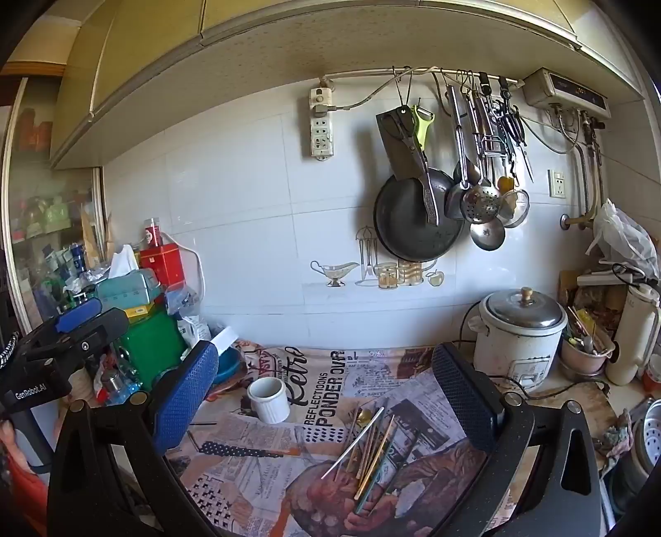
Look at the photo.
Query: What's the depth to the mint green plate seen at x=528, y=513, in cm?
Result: Not in this picture.
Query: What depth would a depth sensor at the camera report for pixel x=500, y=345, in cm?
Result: 47.0cm.
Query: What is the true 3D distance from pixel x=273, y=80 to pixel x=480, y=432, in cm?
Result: 77.2cm.
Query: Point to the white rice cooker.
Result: x=519, y=339
